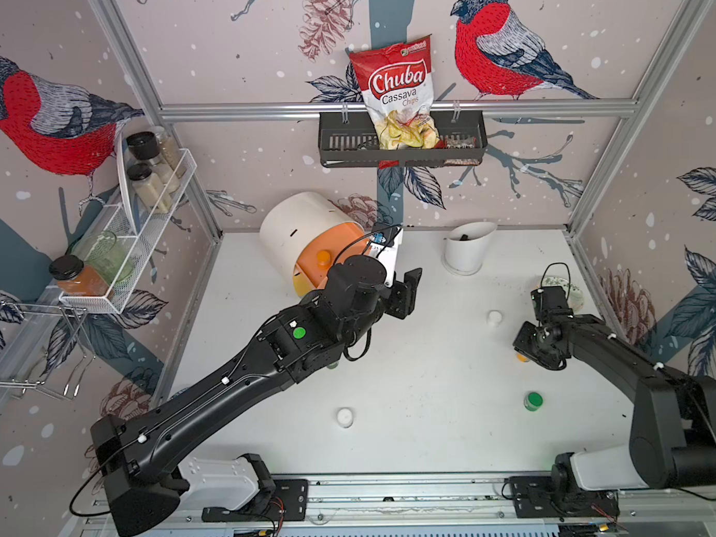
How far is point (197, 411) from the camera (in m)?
0.41
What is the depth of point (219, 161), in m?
1.08
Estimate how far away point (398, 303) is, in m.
0.57
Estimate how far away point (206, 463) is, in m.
0.54
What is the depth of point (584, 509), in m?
0.69
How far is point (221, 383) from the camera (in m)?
0.42
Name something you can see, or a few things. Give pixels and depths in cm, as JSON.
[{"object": "white ceramic utensil cup", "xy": [464, 245], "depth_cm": 105.4}, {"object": "green paint can", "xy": [533, 400], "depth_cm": 84.2}]
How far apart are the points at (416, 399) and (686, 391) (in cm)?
52.4
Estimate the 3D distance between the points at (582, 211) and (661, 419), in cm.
88.9
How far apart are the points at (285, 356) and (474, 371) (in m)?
0.60
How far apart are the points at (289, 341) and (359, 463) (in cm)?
49.1
